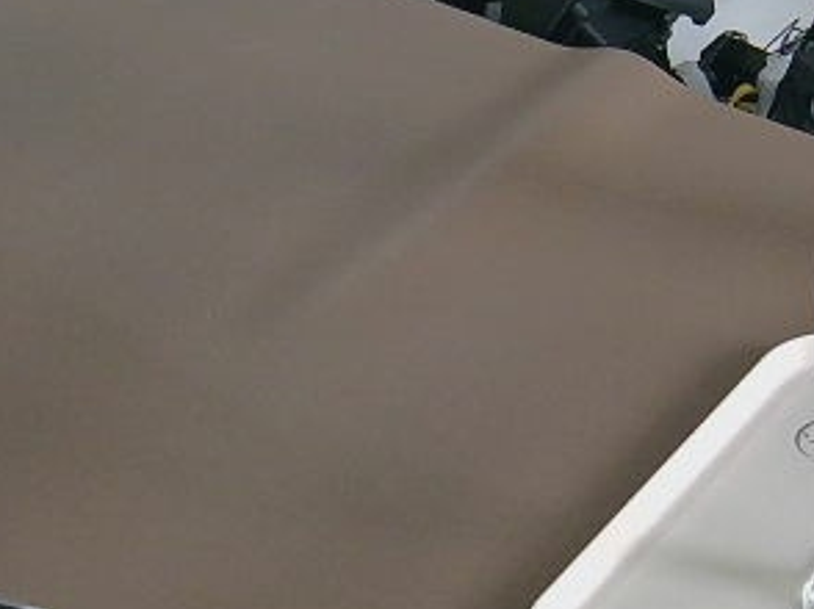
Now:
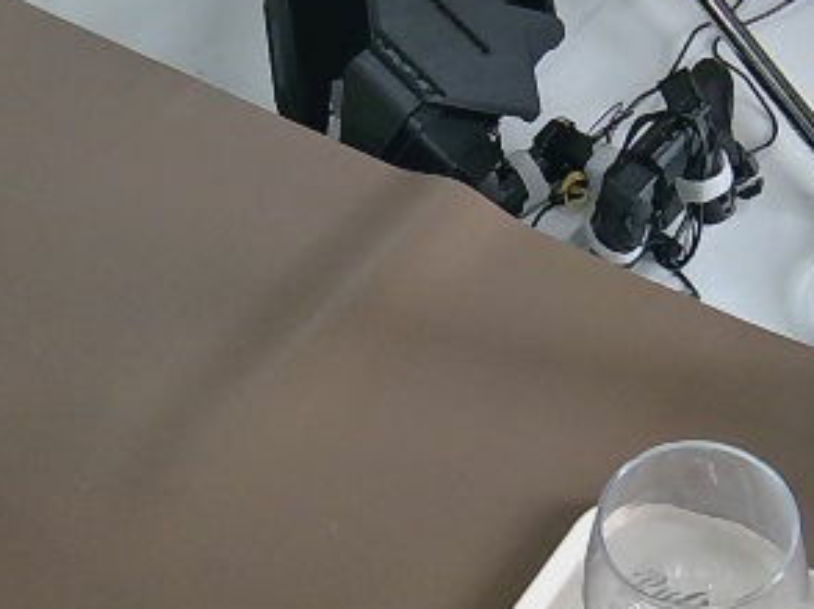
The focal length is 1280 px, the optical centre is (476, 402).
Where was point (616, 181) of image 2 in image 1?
[803, 57]
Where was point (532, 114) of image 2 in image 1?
[705, 16]
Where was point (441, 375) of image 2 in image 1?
[608, 224]
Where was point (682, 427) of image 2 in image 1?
out of view
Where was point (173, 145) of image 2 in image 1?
[325, 23]
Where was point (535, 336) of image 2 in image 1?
[714, 191]
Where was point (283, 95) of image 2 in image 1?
out of view
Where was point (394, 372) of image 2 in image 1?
[555, 221]
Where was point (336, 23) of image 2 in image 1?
out of view
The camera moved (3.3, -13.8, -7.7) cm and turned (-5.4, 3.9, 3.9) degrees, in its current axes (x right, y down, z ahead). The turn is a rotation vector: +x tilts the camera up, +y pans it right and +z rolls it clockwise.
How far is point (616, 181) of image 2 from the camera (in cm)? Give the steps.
In image 1: (803, 57)
Lens distortion: small
With the camera's turn undone = (803, 57) rotated by (5.4, -3.9, -3.9) degrees = (692, -89)
Shift in y = -89 - 181 = -270 px
Pixels from centre = -89 - 402 = -491 px
Depth = (focal length × move down - pixels from centre × move ahead) / shift = (1280 × (-13.8) - (-491) × (-7.7)) / (-270) = (-17664 - 3780.7) / (-270) = -21444.7 / (-270) = 79.4 cm
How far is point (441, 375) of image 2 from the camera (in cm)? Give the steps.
In image 1: (608, 224)
Lens distortion: small
With the camera's turn undone = (608, 224) rotated by (5.4, -3.9, -3.9) degrees = (505, 94)
Shift in y = 94 - 375 = -281 px
Pixels from centre = 94 - 402 = -308 px
Depth = (focal length × move down - pixels from centre × move ahead) / shift = (1280 × (-13.8) - (-308) × (-7.7)) / (-281) = (-17664 - 2371.6) / (-281) = -20035.6 / (-281) = 71.3 cm
